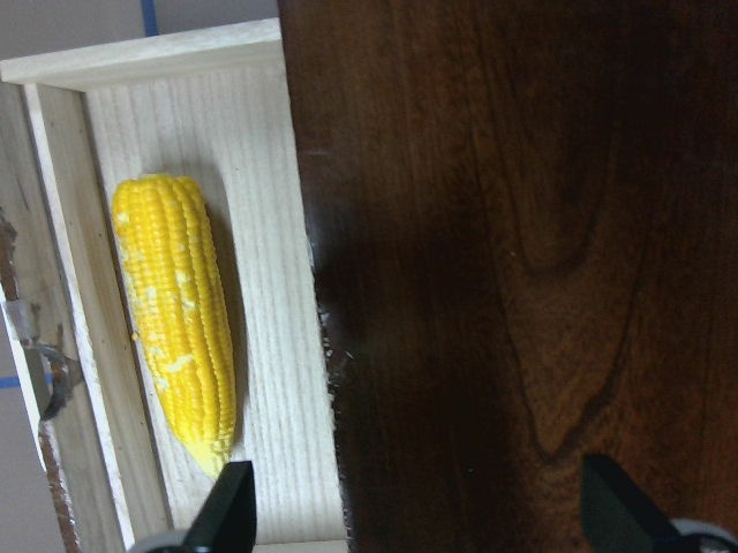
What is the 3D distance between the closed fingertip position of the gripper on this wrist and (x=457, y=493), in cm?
10.6

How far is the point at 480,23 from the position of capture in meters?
0.214

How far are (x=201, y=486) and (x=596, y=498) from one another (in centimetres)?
29.2

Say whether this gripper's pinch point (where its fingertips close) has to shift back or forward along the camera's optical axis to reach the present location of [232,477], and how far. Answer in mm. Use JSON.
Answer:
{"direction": "back", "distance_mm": 26}

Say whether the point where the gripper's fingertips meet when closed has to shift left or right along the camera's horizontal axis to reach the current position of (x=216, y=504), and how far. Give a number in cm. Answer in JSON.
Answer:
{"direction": "left", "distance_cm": 4.8}

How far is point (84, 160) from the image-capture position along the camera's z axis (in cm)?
30.5

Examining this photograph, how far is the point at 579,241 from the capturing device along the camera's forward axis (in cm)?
23.0

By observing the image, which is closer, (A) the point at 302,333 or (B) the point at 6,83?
(B) the point at 6,83

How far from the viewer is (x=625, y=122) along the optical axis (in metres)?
0.221

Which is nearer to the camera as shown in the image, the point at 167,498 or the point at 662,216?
the point at 662,216

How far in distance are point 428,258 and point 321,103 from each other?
7.9 centimetres

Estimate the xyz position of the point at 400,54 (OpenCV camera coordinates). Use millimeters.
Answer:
(12, -91, 216)

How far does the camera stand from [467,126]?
0.725ft

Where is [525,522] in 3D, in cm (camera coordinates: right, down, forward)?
(7.3, 11.7, 25.5)

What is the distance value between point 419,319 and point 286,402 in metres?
0.143

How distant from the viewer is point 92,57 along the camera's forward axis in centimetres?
25.6

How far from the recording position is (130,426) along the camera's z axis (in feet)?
1.078

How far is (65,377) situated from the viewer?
28.9 centimetres

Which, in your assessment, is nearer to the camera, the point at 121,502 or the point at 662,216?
the point at 662,216

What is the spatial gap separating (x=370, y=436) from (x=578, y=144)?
0.514 feet

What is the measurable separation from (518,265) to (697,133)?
0.091m

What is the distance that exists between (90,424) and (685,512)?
1.037ft

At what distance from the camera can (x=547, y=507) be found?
0.254m

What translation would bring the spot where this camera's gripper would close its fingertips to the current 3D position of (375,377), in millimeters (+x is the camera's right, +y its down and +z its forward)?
(-11, -13, 81)

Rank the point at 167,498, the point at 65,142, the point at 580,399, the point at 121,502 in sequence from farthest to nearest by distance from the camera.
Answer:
the point at 167,498 > the point at 121,502 > the point at 65,142 > the point at 580,399

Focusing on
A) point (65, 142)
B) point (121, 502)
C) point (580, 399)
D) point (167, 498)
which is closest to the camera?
point (580, 399)

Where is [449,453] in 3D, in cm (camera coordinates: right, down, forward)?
(3.6, 8.1, 24.8)
